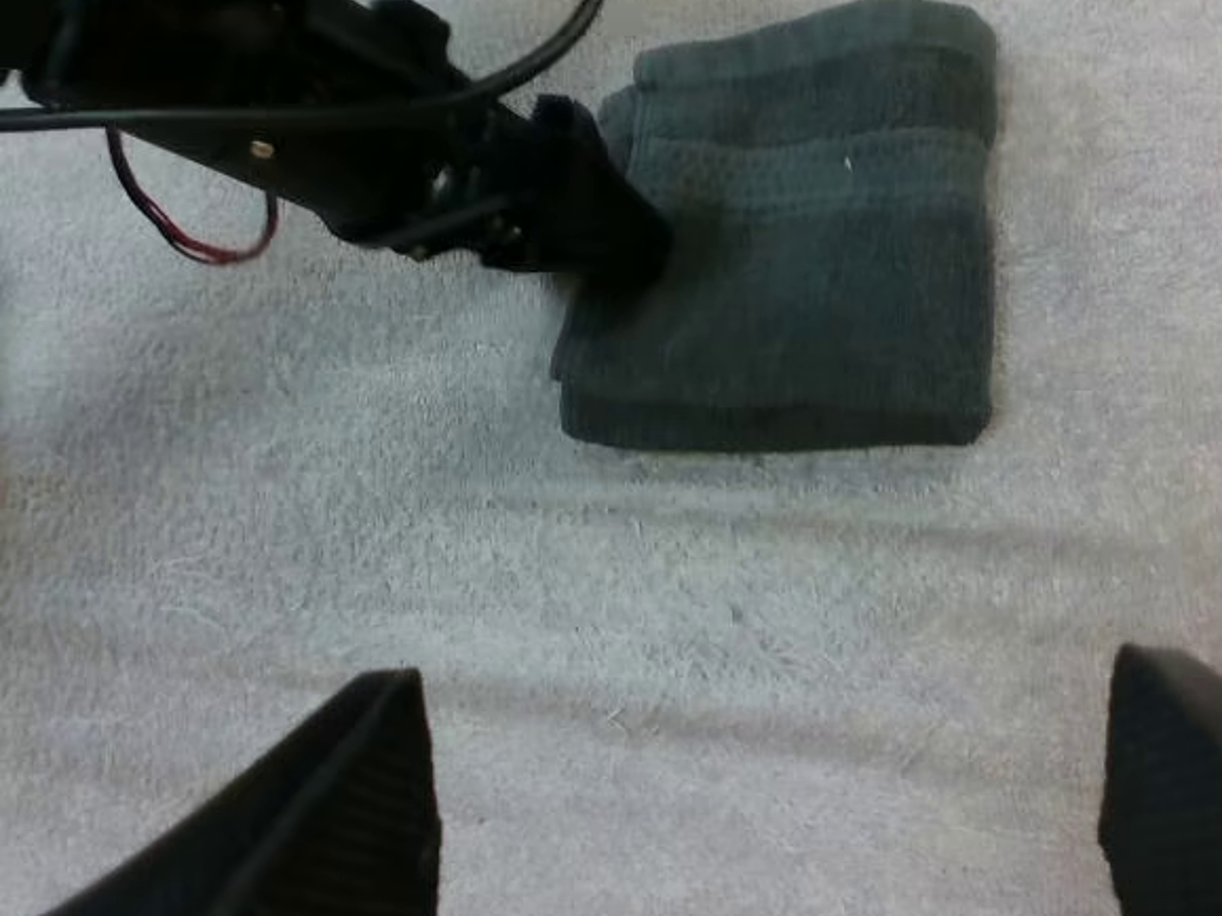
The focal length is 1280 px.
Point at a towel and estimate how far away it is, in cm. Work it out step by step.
Position in the image: (809, 150)
Edges: (772, 451), (776, 27)
Apparent size = √((776 - 772)² + (451 - 27)²) = 424 px
Actual size ≈ 15.9 cm
Depth = focal length × actual size / apparent size = 1280 × 15.9 / 424 = 48.0 cm
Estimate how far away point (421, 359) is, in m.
0.502
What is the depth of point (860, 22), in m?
0.455
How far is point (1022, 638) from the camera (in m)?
0.399
